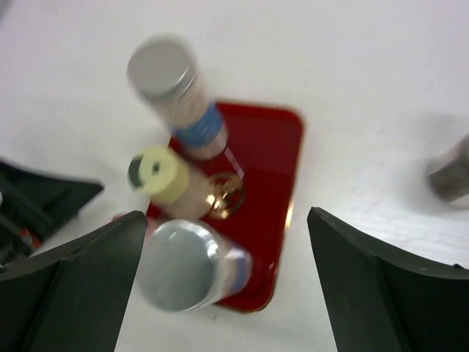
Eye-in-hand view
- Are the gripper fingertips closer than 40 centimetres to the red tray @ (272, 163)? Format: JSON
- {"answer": true}
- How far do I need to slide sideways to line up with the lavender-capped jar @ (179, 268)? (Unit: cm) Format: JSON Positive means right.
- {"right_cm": -2.9}
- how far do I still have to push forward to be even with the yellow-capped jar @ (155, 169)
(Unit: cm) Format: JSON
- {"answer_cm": 9.2}
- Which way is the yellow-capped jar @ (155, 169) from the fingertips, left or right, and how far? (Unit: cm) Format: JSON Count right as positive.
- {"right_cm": -6.6}
